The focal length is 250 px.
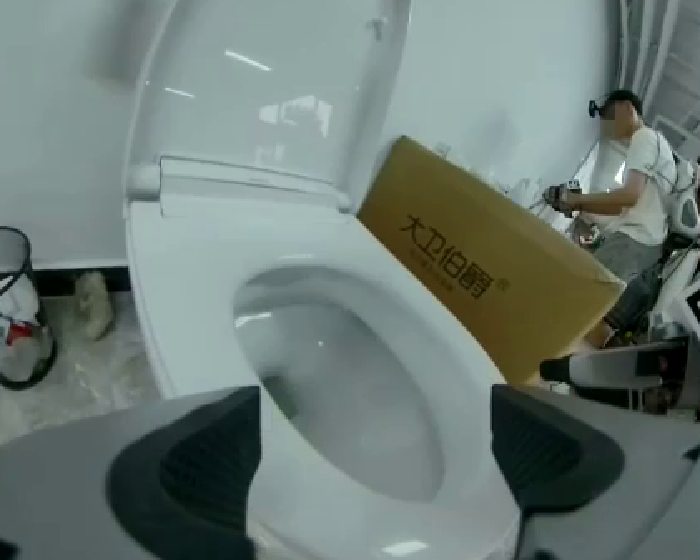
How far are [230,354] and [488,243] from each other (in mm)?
620

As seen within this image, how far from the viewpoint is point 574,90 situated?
1153 millimetres

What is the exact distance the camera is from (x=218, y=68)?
25.1 cm

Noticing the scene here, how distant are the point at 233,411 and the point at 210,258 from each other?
0.220 metres

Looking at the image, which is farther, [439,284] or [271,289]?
[439,284]

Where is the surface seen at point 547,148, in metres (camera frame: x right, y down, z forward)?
(1.591, -1.076, 1.531)

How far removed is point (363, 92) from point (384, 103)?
0.046 meters

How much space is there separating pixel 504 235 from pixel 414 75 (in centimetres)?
57.4

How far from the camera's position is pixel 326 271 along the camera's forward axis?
0.376m

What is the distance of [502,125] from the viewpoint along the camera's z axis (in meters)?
1.033

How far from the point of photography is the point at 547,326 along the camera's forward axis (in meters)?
0.494

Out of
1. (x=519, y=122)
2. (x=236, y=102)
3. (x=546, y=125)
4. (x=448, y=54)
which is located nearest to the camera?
(x=236, y=102)

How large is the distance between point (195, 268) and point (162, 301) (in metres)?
0.051

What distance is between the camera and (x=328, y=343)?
0.461 metres

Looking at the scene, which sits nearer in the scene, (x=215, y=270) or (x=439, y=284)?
(x=215, y=270)

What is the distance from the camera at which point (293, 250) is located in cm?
33.5

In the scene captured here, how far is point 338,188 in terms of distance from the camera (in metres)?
0.481

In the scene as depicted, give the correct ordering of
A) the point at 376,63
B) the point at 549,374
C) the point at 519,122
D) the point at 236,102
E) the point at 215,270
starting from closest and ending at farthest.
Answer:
the point at 549,374 → the point at 215,270 → the point at 236,102 → the point at 376,63 → the point at 519,122

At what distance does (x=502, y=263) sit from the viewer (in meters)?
0.562

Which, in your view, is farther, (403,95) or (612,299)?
(403,95)

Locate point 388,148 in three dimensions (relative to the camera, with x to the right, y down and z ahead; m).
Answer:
(0.126, -0.456, 0.799)

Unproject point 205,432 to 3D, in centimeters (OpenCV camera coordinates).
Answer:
(-3.8, 3.9, 5.6)

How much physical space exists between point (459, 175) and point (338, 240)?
0.457 meters
